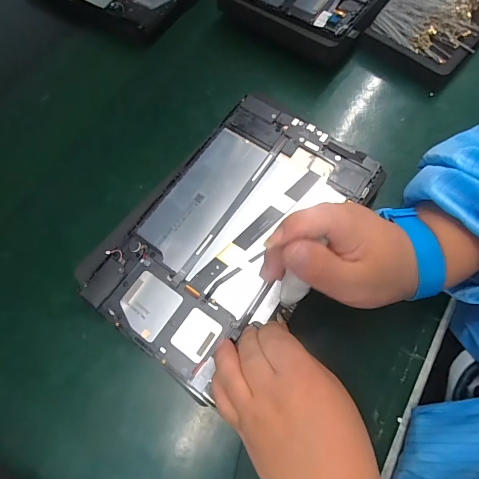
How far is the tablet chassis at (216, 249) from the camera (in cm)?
29.5
